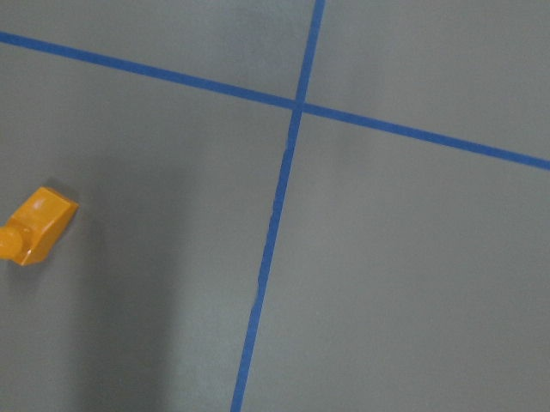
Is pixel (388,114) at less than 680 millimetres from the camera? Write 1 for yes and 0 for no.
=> 1
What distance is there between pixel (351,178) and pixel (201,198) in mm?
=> 153 millimetres
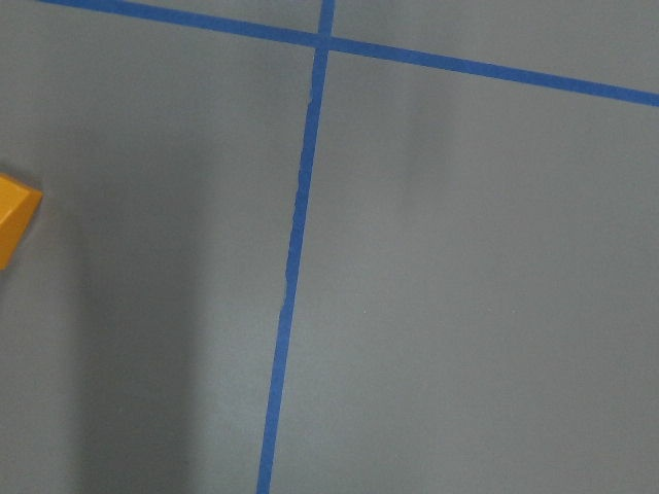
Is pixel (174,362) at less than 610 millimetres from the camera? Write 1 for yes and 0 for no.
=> 1
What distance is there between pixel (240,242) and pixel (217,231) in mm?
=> 19 millimetres
